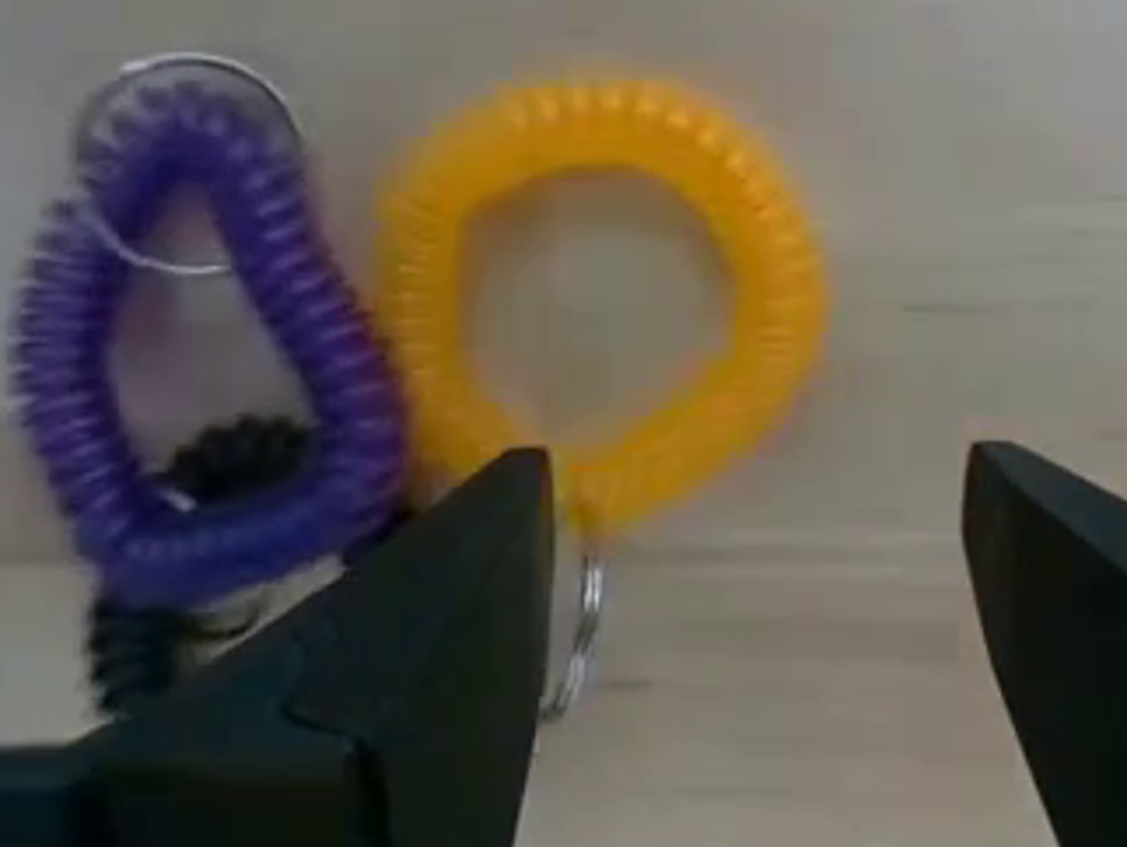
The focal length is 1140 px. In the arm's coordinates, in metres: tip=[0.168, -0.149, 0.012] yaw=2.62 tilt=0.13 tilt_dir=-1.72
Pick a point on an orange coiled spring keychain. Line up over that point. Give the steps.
Orange coiled spring keychain: pixel (603, 344)
Where the gripper would land: (774, 420)
Offset right in the picture ≈ -0.020 m
Offset up in the picture ≈ 0.008 m
Picture right, in the arm's axes = (cos(yaw), sin(yaw)) = (cos(2.62), sin(2.62)) = (-0.867, 0.498)
Picture up, in the arm's axes = (-sin(yaw), cos(yaw)) = (-0.498, -0.867)
Move = offset right × picture right + offset up × picture up = -0.020 × (-0.867, 0.498) + 0.008 × (-0.498, -0.867) = (0.013, -0.017) m
Goal = tip + move = (0.168, -0.149) + (0.013, -0.017) = (0.181, -0.166) m
Length of the move = √(0.013² + (-0.017)²) = 0.021 m
Lined up already (within 0.02 m)? 0.021 ≥ 0.02, so no
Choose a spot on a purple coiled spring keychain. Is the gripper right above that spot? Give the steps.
Purple coiled spring keychain: pixel (197, 390)
Where the gripper would land: (774, 420)
Offset right in the picture ≈ -0.068 m
Offset up in the picture ≈ 0.002 m
Picture right, in the arm's axes = (cos(yaw), sin(yaw)) = (cos(2.62), sin(2.62)) = (-0.867, 0.498)
Picture up, in the arm's axes = (-sin(yaw), cos(yaw)) = (-0.498, -0.867)
Move = offset right × picture right + offset up × picture up = -0.068 × (-0.867, 0.498) + 0.002 × (-0.498, -0.867) = (0.058, -0.036) m
Goal = tip + move = (0.168, -0.149) + (0.058, -0.036) = (0.226, -0.185) m
Length of the move = √(0.058² + (-0.036)²) = 0.068 m
Lined up (within 0.02 m)? 0.068 ≥ 0.02, so no
